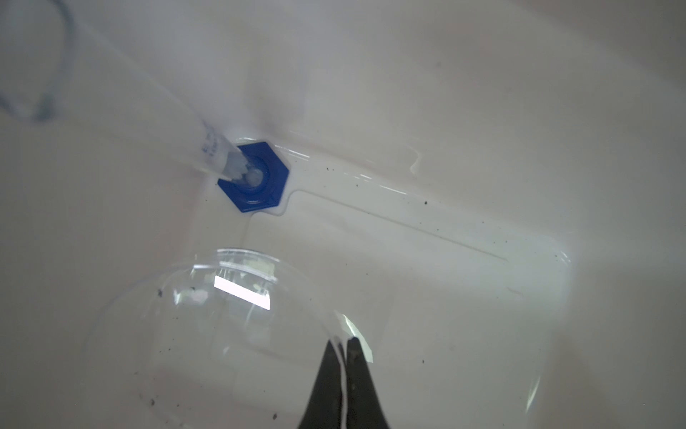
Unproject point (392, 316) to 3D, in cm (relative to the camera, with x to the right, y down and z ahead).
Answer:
(3.7, 6.8, 17.1)

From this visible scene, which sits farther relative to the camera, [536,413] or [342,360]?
[536,413]

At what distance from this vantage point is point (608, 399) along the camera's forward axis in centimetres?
15.0

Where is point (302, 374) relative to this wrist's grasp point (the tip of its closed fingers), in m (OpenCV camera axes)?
(-0.025, 0.050, 0.068)

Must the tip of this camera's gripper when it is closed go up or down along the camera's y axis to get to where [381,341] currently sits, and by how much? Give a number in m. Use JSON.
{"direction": "down", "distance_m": 0.034}

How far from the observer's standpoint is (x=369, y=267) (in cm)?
16.9

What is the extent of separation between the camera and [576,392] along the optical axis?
165 mm

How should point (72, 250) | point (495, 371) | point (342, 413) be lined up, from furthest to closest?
point (495, 371), point (72, 250), point (342, 413)

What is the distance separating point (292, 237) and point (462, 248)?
124mm

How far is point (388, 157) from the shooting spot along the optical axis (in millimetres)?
170

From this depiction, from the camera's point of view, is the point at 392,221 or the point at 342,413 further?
the point at 392,221

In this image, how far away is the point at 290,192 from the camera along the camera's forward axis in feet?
0.53

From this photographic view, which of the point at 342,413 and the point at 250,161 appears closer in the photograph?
the point at 342,413

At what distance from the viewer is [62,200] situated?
143 mm

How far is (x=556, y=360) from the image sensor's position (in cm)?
18.1

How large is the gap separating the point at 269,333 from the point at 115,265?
10.2 centimetres

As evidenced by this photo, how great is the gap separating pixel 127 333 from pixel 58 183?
0.09 meters

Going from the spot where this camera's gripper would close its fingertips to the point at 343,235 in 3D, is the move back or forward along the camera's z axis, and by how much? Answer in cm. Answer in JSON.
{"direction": "forward", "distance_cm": 7.1}

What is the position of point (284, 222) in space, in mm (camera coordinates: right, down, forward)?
(-37, 5, 160)

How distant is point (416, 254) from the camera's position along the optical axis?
0.17 m

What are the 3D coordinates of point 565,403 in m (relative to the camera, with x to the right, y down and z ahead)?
(0.158, 0.125, 0.169)

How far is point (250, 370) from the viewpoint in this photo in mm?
157

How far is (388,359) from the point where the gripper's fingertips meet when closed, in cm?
9.6

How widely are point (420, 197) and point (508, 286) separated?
0.313 ft

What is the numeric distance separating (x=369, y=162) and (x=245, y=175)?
0.08 m

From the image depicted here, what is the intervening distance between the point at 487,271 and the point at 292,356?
15.2 centimetres

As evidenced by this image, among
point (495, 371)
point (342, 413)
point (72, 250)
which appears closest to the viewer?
point (342, 413)
